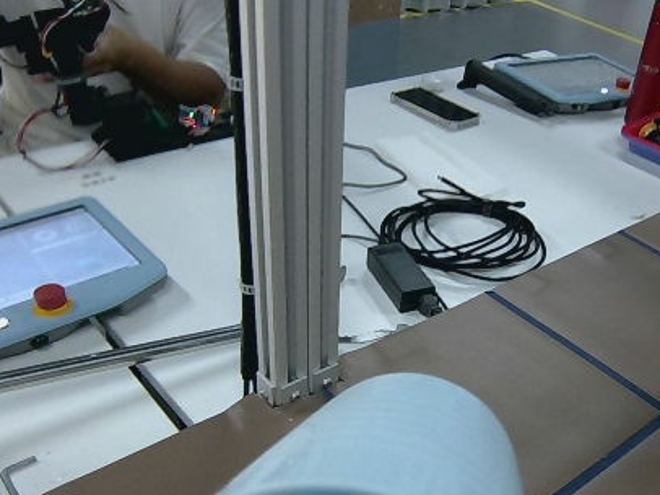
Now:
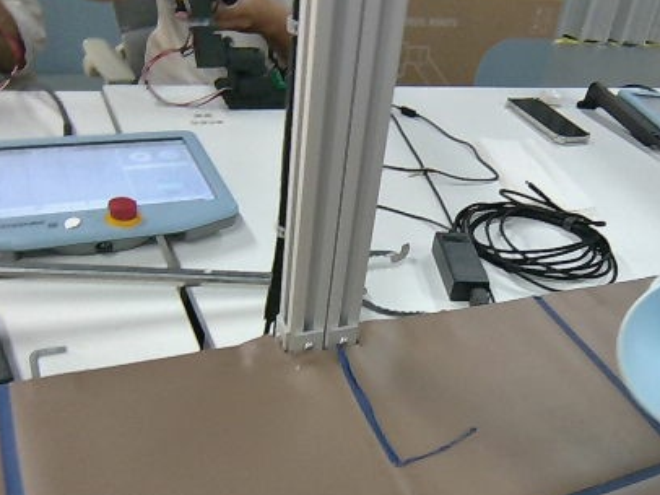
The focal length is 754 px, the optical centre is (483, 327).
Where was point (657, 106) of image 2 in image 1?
[534, 73]
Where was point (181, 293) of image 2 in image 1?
[133, 371]
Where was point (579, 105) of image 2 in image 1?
[459, 85]
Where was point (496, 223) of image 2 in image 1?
[421, 225]
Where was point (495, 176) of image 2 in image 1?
[403, 177]
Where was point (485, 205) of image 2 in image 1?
[405, 209]
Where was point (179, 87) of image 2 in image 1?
[55, 149]
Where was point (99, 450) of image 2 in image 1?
out of view
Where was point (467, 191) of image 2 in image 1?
[381, 197]
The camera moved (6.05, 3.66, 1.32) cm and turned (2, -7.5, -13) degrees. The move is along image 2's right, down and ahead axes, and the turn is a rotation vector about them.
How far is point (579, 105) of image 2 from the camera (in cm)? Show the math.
In image 1: (459, 85)
Lens distortion: small
Corrected for the turn = (459, 85) rotated by (-2, 7.5, 13) degrees = (609, 123)
Shift in x = 609 - 579 = 30 px
Pixels from centre = 609 - 483 = 126 px
Depth = (focal length × move right - pixels from centre × move ahead) / shift = (754 × 6.05 - 126 × 1.32) / 30 = (4561.7 - 166.32) / 30 = 4395.38 / 30 = 146.5 cm
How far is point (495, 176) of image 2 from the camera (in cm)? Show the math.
In image 1: (403, 177)
Lens distortion: small
Corrected for the turn = (403, 177) rotated by (-2, 7.5, 13) degrees = (534, 201)
Shift in x = 534 - 495 = 39 px
Pixels from centre = 534 - 483 = 51 px
Depth = (focal length × move right - pixels from centre × move ahead) / shift = (754 × 6.05 - 51 × 1.32) / 39 = (4561.7 - 67.32) / 39 = 4494.38 / 39 = 115.2 cm
